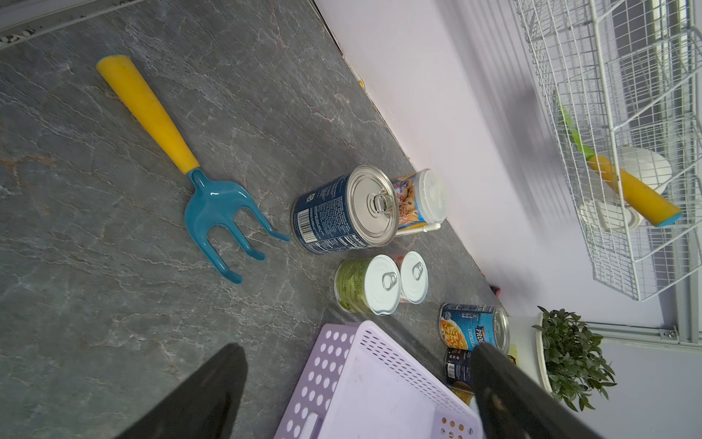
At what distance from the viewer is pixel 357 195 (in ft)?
0.850

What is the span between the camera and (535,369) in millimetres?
534

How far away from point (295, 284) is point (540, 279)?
738 mm

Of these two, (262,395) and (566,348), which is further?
(566,348)

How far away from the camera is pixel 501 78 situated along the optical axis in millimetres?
421

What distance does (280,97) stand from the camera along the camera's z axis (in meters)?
0.343

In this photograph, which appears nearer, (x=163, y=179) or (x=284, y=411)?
(x=163, y=179)

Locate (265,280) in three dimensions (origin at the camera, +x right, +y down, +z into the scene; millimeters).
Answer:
(-102, 69, 284)

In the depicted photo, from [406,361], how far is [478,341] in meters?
0.218

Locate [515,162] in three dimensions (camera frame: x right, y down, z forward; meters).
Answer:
(0.334, -0.104, 0.510)

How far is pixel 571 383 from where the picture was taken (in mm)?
520

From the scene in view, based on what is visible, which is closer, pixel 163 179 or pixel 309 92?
pixel 163 179

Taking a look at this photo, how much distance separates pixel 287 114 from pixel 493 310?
1.582 feet

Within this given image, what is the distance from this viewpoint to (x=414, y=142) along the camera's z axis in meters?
0.550

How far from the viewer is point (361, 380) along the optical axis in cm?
35.3

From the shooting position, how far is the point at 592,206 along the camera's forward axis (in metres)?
0.353

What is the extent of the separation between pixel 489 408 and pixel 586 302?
90.6 centimetres
